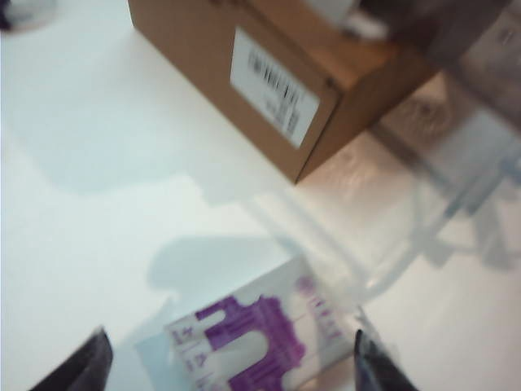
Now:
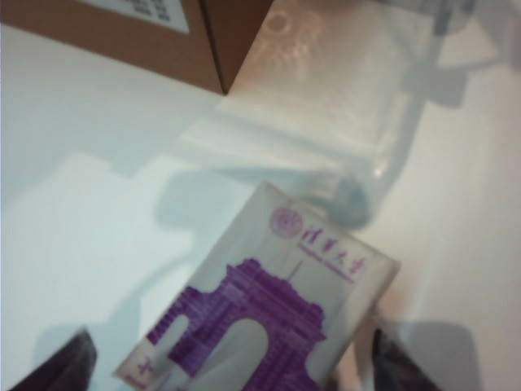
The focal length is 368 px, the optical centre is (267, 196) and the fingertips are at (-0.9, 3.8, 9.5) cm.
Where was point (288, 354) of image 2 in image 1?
[275, 365]
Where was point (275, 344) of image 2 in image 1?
[270, 355]
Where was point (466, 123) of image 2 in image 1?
[439, 282]
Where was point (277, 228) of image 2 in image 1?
[298, 288]
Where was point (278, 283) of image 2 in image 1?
[286, 320]
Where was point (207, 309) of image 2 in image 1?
[238, 315]
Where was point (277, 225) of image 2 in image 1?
[299, 286]
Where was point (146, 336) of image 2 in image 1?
[195, 313]
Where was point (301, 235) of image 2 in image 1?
[311, 299]
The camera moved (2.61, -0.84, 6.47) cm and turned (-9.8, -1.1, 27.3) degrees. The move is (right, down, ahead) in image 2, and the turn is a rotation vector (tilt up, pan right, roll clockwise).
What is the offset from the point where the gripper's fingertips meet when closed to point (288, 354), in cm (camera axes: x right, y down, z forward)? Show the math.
Match in image 1: (275, 365)
Lens distortion: small
With the camera's turn undone = (275, 365) rotated by (9.8, 1.1, -27.3) degrees = (339, 274)
Disparity in y = 274 - 354 = -80 px
Pixels from centre = 274 - 196 = 78 px
Depth = (focal length * move down - pixels from centre * move ahead) / disparity = (368 * (-0.84) - 78 * 6.47) / (-80) = (-309.12 - 504.66) / (-80) = -813.78 / (-80) = 10.2 cm
Right of the camera = (x - centre x) * depth / focal length = (288 - 267) * 10.2 / 368 = 0.6 cm
Down from the camera = (y - centre y) * depth / focal length = (354 - 196) * 10.2 / 368 = 4.4 cm
Offset = (right, down, depth) - fingertips = (0.6, 4.4, 10.2) - (-0.9, 3.8, 9.5) = (1.5, 0.6, 0.7) cm
Would closing now pinch that exact spot? yes
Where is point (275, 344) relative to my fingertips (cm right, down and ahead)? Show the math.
Match in image 1: (270, 355)
Lens distortion: small
With the camera's turn undone = (270, 355) rotated by (9.8, 1.1, -27.3) degrees = (331, 268)
Disparity in y = 268 - 344 = -76 px
Pixels from centre = 268 - 196 = 72 px
Depth = (focal length * move down - pixels from centre * move ahead) / disparity = (368 * (-0.84) - 72 * 6.47) / (-76) = (-309.12 - 465.84) / (-76) = -774.96 / (-76) = 10.2 cm
Right of the camera = (x - centre x) * depth / focal length = (275 - 267) * 10.2 / 368 = 0.2 cm
Down from the camera = (y - centre y) * depth / focal length = (344 - 196) * 10.2 / 368 = 4.1 cm
Offset = (right, down, depth) - fingertips = (0.2, 4.1, 10.2) - (-0.9, 3.8, 9.5) = (1.1, 0.3, 0.7) cm
Would closing now pinch that exact spot? maybe
